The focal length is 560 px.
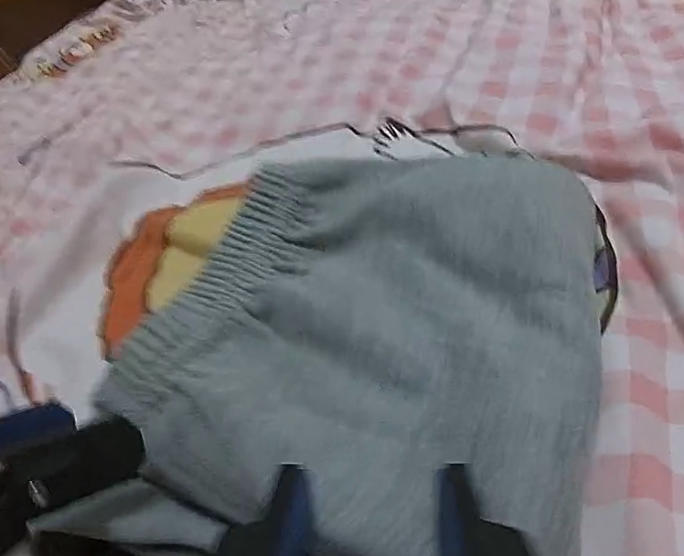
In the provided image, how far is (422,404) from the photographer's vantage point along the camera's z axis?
155 millimetres

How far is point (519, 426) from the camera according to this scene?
0.437 feet

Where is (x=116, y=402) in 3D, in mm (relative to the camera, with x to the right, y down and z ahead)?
(-69, 37, 159)

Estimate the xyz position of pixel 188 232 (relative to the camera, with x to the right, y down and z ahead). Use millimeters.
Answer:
(-85, -26, 307)

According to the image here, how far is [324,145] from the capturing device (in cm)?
37.1

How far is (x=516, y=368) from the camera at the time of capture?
0.497ft

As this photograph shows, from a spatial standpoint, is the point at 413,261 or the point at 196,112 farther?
the point at 196,112

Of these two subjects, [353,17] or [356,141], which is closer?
[356,141]

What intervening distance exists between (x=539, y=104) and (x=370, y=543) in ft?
0.936

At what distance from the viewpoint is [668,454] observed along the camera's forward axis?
0.143 meters

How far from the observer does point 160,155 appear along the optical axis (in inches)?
16.90

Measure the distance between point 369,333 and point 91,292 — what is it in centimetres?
19.0

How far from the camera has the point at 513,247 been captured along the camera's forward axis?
0.621 feet

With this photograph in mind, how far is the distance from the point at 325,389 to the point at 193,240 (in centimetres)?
16.5

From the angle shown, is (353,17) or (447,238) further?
(353,17)

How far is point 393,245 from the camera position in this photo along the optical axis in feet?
0.687

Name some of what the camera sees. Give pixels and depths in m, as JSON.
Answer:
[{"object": "pants", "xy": [423, 317], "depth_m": 0.182}]

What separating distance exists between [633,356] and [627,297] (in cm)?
3.2
